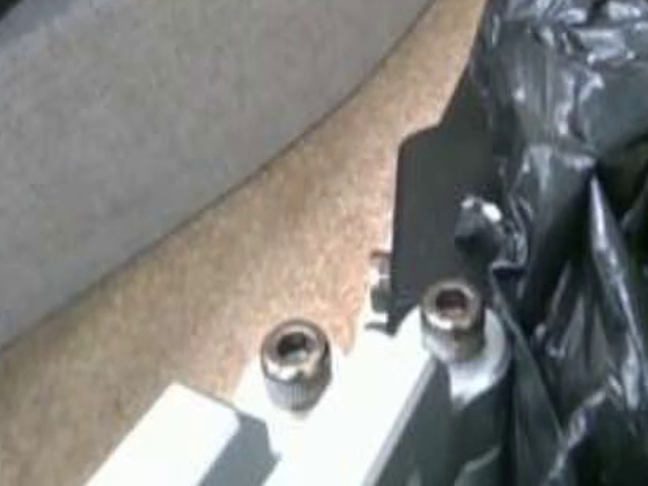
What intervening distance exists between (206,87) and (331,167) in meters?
0.108

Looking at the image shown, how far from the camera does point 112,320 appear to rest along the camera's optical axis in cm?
53.1

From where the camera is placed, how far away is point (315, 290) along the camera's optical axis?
1.650ft

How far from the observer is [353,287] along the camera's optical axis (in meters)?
0.499

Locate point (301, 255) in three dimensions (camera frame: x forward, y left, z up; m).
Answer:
(0.516, 0.013, -0.005)

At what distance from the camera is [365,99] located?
0.545 meters

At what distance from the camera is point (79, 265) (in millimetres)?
506

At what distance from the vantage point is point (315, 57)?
503 millimetres

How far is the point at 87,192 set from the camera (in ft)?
1.535

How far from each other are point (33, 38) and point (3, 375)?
8.40 inches

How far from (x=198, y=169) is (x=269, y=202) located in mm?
55

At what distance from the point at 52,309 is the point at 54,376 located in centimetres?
3.3

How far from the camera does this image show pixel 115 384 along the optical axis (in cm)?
51.4

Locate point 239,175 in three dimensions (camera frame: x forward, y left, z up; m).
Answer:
(0.533, 0.055, 0.035)

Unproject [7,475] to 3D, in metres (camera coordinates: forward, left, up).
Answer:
(0.507, 0.189, -0.104)

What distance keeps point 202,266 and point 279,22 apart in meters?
0.140

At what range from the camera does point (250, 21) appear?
44.7 centimetres
